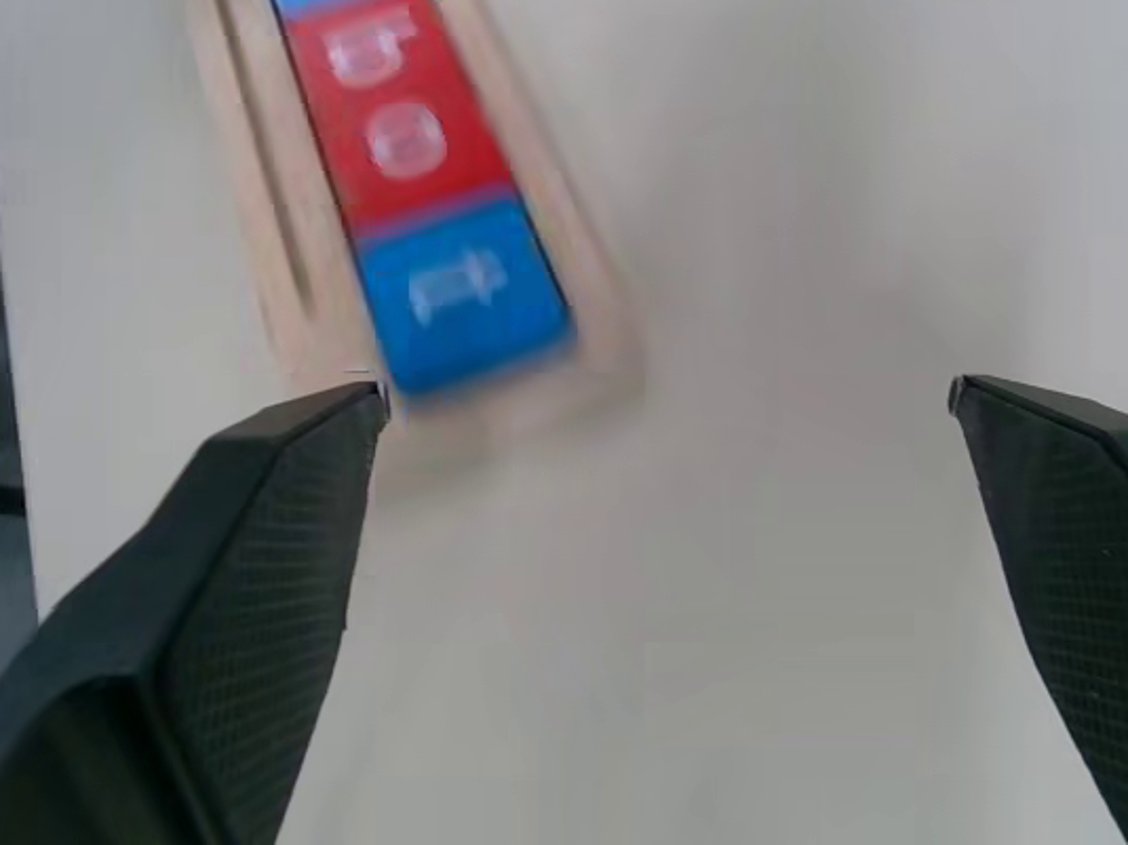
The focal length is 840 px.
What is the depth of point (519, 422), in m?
0.150
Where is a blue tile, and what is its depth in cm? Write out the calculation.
Location: (464, 298)
Endpoints: (375, 325), (550, 268)
Apparent span = √((550 − 375)² + (325 − 268)²) = 184 px
True span ≈ 3.3 cm
Distance from the camera = focal length × true span / apparent span = 840 × 3.3 / 184 = 15.1 cm
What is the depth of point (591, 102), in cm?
18.3
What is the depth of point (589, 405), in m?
0.152
